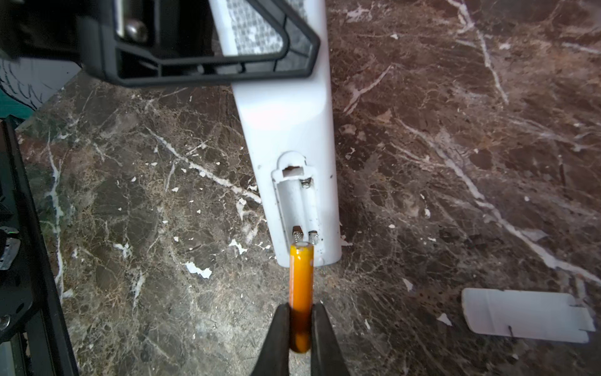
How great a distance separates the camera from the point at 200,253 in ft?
0.675

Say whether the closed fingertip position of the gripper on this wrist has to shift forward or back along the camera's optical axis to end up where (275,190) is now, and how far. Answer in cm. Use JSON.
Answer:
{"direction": "forward", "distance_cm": 3.1}

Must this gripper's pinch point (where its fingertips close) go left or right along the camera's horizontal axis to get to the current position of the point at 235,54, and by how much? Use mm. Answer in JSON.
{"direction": "left", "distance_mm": 27}

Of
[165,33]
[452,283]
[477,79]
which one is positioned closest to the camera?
[165,33]

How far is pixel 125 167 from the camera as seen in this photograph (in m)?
0.275

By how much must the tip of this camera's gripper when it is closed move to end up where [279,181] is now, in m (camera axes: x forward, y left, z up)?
(0.028, 0.010, 0.058)

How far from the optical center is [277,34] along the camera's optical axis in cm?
8.9

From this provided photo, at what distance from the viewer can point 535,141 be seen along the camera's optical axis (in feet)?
0.545

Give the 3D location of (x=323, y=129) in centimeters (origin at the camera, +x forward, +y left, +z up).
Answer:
(10.8, -1.3, 3.1)

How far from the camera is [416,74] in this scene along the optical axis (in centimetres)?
21.3

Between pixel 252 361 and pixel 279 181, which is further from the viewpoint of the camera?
pixel 252 361

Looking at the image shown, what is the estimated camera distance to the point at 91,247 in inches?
9.59

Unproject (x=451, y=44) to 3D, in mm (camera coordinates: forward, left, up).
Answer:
(215, -157, 144)

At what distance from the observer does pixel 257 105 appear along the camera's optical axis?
0.104 metres

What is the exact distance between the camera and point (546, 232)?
145mm

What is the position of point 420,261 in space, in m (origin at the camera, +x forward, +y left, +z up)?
(0.158, -0.091, -0.047)

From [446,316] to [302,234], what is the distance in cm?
11.2

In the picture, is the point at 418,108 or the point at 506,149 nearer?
the point at 506,149

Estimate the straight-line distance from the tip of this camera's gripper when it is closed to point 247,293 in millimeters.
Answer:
101

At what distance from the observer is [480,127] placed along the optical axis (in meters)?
0.180

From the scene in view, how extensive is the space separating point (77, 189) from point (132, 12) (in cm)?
32.2

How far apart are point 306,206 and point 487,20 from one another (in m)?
0.267

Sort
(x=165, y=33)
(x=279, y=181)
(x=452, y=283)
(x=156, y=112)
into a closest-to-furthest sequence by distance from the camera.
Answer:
(x=165, y=33)
(x=279, y=181)
(x=452, y=283)
(x=156, y=112)

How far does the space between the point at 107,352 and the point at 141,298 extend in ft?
0.164

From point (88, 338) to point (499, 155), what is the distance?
40.3 cm

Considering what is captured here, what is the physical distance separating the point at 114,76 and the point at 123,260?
0.217 meters

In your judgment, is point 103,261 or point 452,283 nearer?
point 452,283
